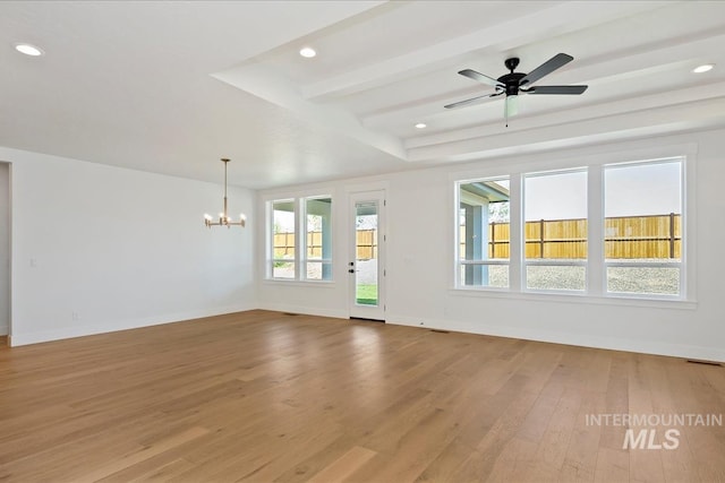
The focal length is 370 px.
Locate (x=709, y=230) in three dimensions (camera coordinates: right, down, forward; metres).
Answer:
(4.17, -0.14, 4.43)

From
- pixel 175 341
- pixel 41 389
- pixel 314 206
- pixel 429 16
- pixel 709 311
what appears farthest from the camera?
pixel 314 206

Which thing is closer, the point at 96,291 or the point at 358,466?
the point at 358,466

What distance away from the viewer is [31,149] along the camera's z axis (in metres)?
5.30

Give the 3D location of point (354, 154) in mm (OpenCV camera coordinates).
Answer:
(-125, -1285, 5441)

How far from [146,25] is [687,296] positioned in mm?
6165

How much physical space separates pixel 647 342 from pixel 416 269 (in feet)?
10.9

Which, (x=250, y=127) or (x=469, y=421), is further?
(x=250, y=127)

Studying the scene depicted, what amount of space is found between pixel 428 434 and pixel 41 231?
6.16 metres

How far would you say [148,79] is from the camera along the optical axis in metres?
3.16

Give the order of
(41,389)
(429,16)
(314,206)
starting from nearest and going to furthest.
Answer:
(429,16), (41,389), (314,206)

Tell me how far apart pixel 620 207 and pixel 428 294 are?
3.05 m

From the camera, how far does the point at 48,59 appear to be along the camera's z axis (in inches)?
111

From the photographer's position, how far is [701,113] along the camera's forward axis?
398cm

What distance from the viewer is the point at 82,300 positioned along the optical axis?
5.89 metres

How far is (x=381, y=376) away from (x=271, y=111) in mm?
2984

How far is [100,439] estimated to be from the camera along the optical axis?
2.59 metres

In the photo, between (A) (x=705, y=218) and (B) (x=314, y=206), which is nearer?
(A) (x=705, y=218)

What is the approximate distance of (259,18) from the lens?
2.34 metres

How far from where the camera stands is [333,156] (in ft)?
18.2

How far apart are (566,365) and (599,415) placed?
4.41ft

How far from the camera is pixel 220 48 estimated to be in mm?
2682

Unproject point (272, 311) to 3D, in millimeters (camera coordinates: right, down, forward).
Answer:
(-2027, 1581, 8312)
